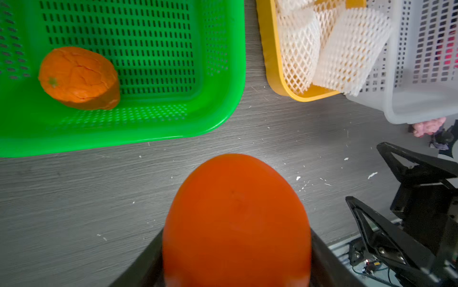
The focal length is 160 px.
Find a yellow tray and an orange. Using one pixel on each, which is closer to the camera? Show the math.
Yellow tray: at (317, 93), depth ~ 24.8 cm
Orange: at (78, 76), depth ~ 16.1 cm
Depths: 16.1 < 24.8
Closer to the camera: orange
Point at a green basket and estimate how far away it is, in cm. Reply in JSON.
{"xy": [172, 46], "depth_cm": 23.3}
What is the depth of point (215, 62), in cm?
20.9
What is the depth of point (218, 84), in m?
0.199
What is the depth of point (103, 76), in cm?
17.7
